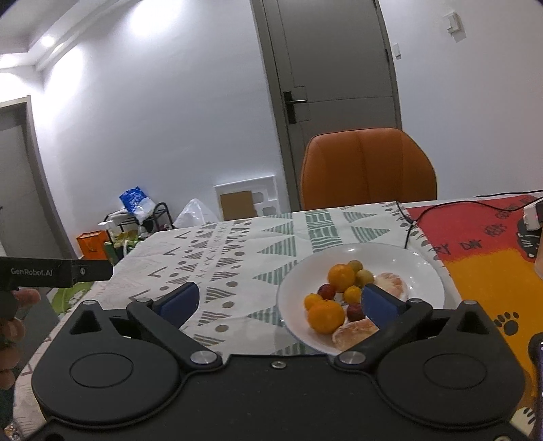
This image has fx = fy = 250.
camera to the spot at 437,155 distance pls The spot at 437,155 sits about 1.178 meters away.
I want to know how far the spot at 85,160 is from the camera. Estimated at 1.880 meters.
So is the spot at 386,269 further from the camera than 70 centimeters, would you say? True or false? false
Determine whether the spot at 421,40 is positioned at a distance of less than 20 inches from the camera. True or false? false
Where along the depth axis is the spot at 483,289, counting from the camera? 0.272 meters from the camera.
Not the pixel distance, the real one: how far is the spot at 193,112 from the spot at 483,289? About 1.920 meters apart.
